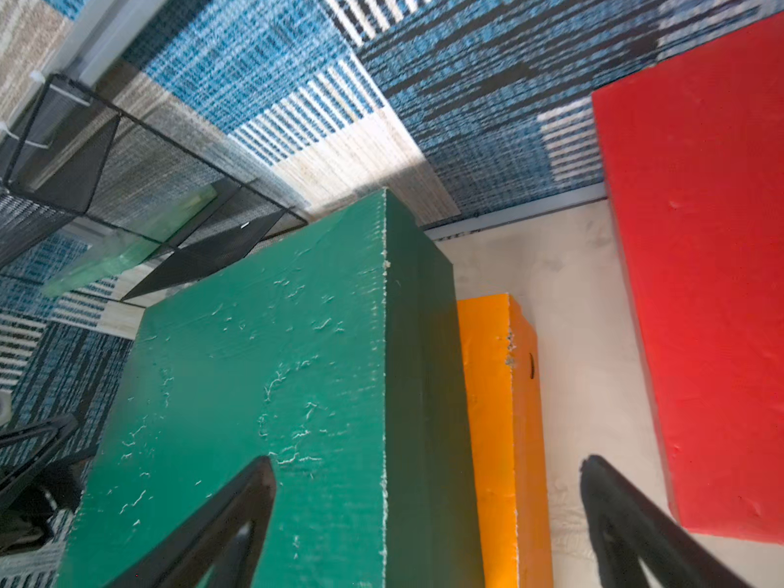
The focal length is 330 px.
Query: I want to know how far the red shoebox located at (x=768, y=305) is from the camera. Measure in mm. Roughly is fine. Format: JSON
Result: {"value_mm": 203}
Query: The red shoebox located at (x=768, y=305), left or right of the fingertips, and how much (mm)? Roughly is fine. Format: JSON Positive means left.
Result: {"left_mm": -208}
